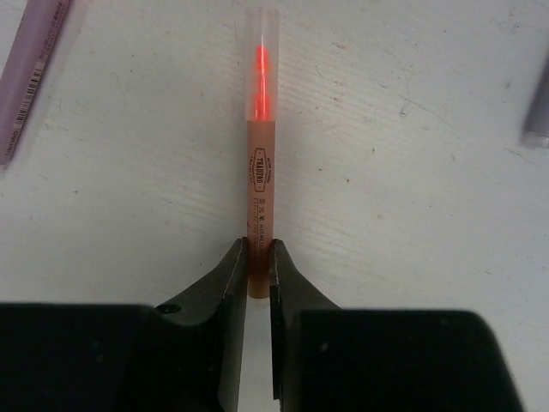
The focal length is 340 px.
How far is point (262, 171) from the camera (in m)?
0.14
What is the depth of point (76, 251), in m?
0.16
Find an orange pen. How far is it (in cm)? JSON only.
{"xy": [262, 21], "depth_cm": 13.5}
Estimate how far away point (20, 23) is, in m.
0.13
